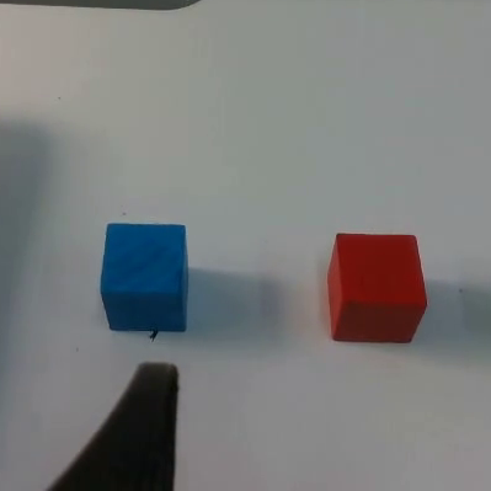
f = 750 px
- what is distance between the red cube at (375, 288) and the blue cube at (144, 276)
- 12.9 cm.
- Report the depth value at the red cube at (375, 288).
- 41.7 cm.
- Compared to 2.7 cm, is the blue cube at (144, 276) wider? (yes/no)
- Yes.
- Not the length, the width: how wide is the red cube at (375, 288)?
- 5.8 cm.
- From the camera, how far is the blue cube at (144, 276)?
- 42.3 cm.
